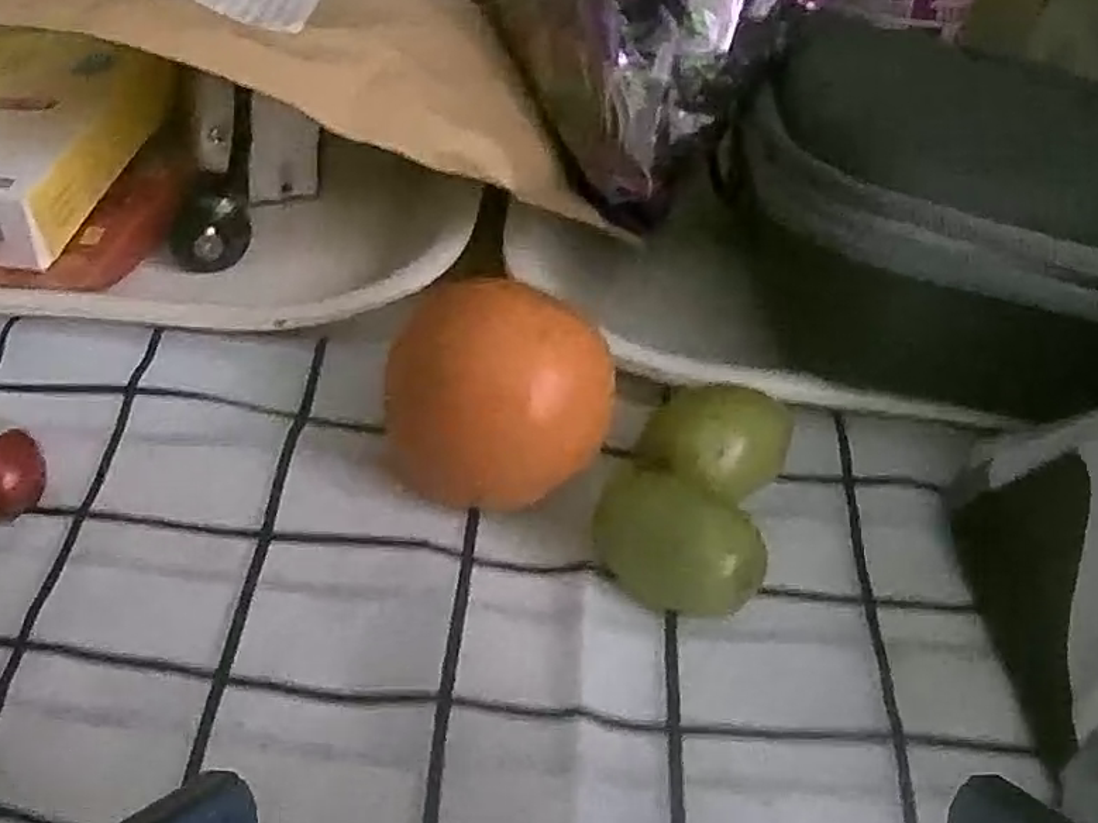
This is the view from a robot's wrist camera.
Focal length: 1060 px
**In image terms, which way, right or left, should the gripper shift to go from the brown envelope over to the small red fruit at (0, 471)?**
left

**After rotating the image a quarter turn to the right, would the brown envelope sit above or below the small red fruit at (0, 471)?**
below

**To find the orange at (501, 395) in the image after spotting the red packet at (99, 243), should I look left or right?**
right

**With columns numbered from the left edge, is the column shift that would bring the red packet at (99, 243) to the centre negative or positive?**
positive

